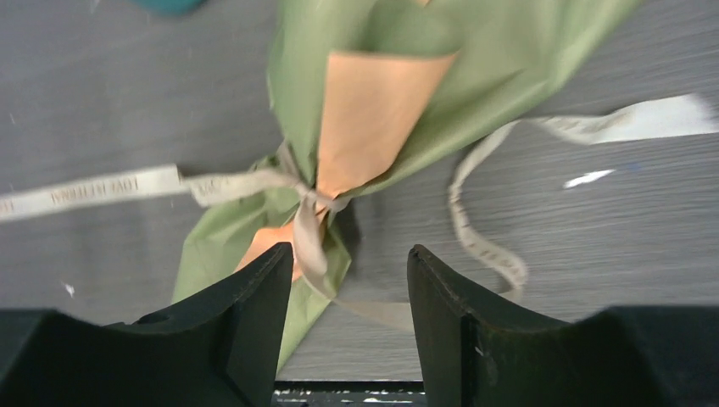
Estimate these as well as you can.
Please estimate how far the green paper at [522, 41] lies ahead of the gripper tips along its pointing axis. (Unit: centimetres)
12.1 centimetres

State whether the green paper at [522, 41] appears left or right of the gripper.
right

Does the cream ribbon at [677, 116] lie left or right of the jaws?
right

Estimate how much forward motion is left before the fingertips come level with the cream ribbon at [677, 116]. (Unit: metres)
0.114 metres

